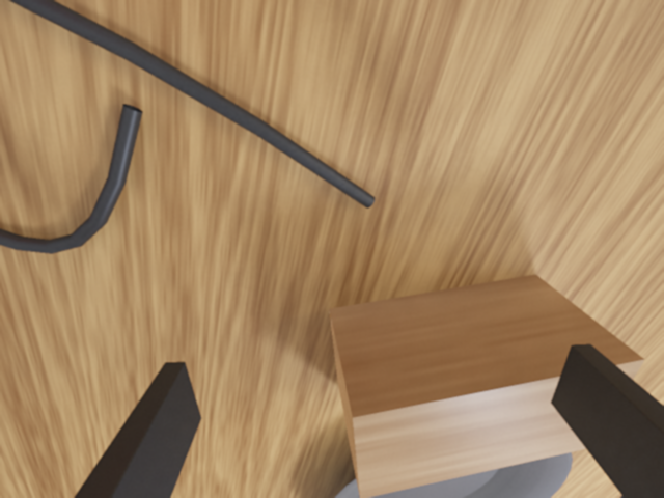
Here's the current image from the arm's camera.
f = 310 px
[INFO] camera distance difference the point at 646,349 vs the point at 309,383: 3 centimeters.
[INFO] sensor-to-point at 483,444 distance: 11 centimeters.
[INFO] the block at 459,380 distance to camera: 9 centimeters.
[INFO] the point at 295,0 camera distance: 8 centimeters.
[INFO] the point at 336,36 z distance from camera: 8 centimeters.
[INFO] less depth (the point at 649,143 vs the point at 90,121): The point at 90,121.
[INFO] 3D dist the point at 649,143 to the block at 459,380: 11 centimeters.
